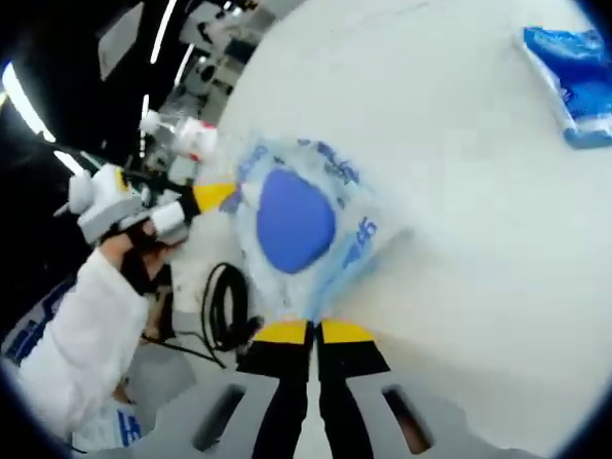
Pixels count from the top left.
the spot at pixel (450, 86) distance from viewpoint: 10cm
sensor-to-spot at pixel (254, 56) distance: 62cm
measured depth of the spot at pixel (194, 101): 364cm
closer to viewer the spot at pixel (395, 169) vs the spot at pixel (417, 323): the spot at pixel (417, 323)
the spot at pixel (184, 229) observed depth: 20cm
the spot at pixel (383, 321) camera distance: 11cm
